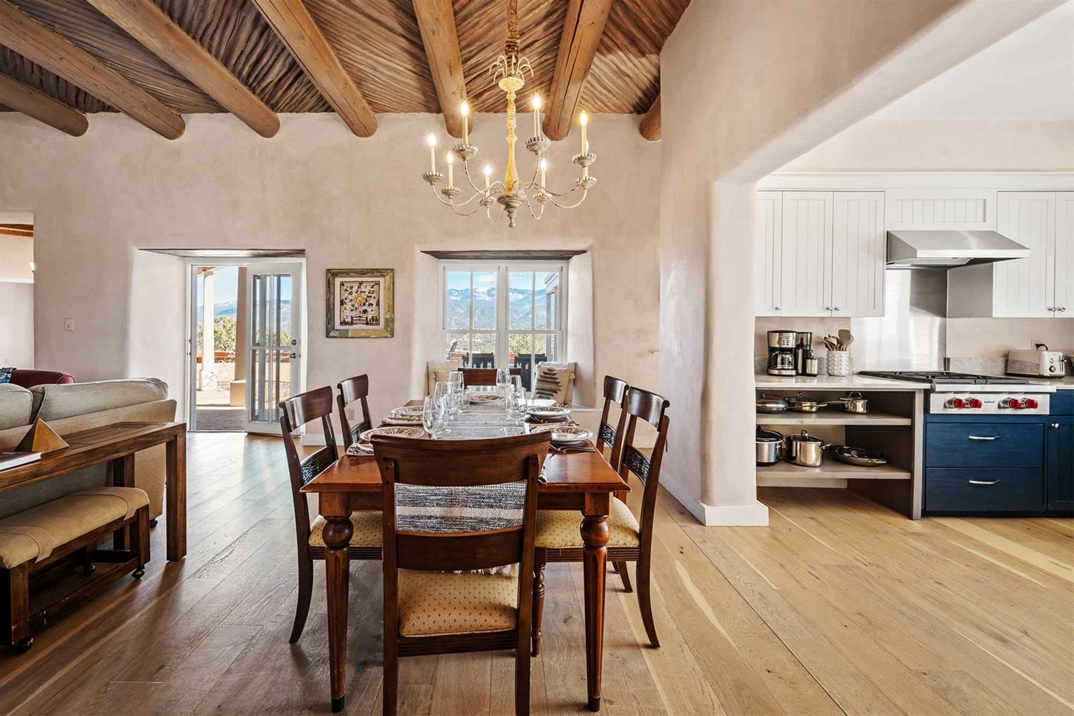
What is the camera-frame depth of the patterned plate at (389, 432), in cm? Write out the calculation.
Opposite edges: (360, 435), (423, 430)
Actual size across the view ≈ 25.3 cm
Size in the image = √((423 - 360)² + (435 - 430)²) = 63 px
Focal length ≈ 500 px
Distance from the camera = focal length × actual size / size in the image = 500 × 25.3 / 63 = 200.8 cm
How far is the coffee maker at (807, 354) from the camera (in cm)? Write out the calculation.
Opposite edges: (806, 331), (808, 376)
Actual size across the view ≈ 32.2 cm
Size in the image = √((808 - 806)² + (376 - 331)²) = 45 px
Distance from the camera = focal length × actual size / size in the image = 500 × 32.2 / 45 = 357.8 cm
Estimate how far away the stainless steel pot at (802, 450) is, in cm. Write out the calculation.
Opposite edges: (785, 448), (824, 448)
Actual size across the view ≈ 25.8 cm
Size in the image = 824 - 785 = 39 px
Distance from the camera = focal length × actual size / size in the image = 500 × 25.8 / 39 = 330.8 cm
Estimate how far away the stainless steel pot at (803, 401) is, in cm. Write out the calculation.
Opposite edges: (786, 400), (821, 406)
Actual size across the view ≈ 24.5 cm
Size in the image = √((821 - 786)² + (406 - 400)²) = 36 px
Distance from the camera = focal length × actual size / size in the image = 500 × 24.5 / 36 = 340.3 cm
